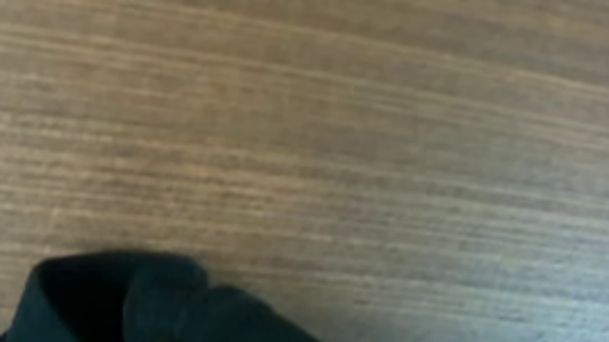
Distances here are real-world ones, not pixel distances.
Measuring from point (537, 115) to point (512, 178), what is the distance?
0.02 meters

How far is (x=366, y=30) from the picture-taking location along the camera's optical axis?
22.8 cm

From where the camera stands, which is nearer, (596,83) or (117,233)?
(117,233)

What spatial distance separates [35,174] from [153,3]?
2.31 inches

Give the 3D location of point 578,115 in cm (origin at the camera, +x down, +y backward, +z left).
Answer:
(-1.9, -25.0, -8.7)

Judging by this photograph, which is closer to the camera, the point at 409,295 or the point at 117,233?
the point at 117,233

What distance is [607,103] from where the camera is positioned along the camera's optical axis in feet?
0.83

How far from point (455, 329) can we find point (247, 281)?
65mm

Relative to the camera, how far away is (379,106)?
0.23 m

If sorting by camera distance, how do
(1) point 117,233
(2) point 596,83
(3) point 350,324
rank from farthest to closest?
(2) point 596,83 → (3) point 350,324 → (1) point 117,233

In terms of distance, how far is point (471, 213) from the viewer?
0.23m

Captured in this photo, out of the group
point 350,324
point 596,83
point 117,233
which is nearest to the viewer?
point 117,233

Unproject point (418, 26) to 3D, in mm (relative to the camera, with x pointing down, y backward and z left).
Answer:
(-45, -234, -35)

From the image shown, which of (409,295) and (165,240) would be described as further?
(409,295)

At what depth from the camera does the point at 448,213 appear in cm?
23.3

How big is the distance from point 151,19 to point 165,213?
55 millimetres

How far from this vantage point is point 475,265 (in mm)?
235

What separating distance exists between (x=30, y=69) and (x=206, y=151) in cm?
5.4

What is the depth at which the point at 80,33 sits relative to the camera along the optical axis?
199 millimetres

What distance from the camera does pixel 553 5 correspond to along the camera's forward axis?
9.84 inches

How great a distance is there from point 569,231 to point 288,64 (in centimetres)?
10.4

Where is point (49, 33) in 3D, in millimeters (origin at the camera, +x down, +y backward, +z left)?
(-38, -196, 71)

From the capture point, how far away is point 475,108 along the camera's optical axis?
0.24m
